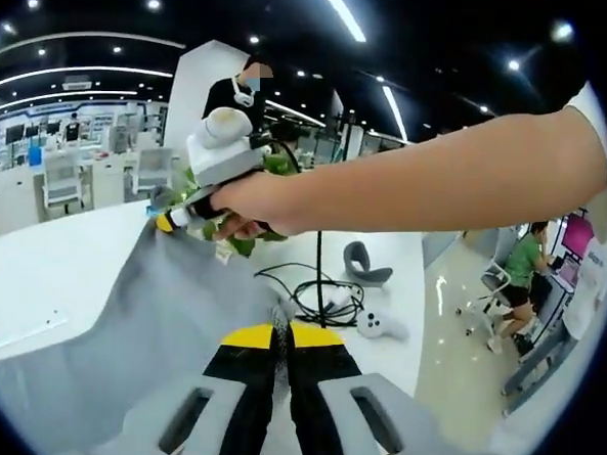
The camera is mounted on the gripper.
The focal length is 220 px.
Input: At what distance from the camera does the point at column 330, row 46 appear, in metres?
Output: It's about 2.530 metres away.
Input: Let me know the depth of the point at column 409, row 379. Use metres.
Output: Roughly 0.310 metres from the viewpoint.
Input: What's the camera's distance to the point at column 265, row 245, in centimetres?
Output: 72.0 centimetres from the camera.
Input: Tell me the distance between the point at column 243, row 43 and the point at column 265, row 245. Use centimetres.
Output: They're about 366.9 centimetres apart.
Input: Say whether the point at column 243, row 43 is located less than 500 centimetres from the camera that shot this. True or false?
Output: True
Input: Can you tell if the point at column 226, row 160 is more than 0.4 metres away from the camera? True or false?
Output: False
